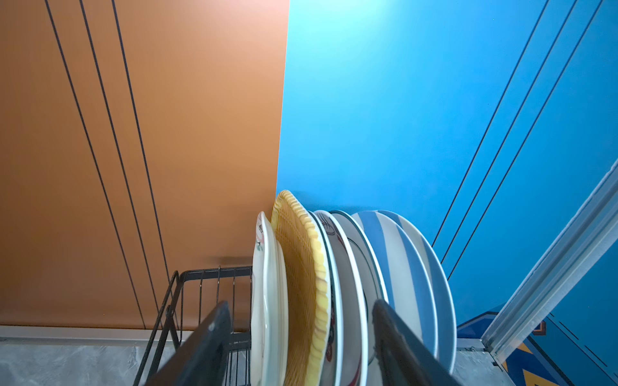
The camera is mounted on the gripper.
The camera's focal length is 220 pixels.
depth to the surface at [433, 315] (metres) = 0.182
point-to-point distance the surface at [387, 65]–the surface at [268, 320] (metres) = 0.314
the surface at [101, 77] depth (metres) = 0.286
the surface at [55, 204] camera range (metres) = 0.360
